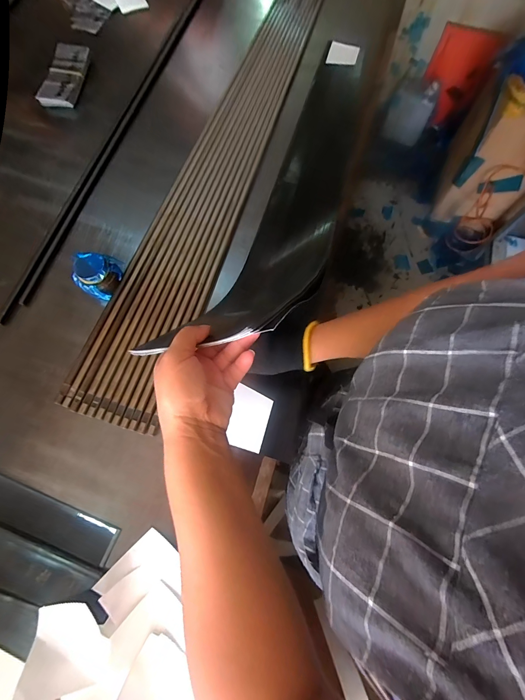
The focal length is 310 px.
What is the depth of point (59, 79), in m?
0.657
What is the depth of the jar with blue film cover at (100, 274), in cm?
51.3
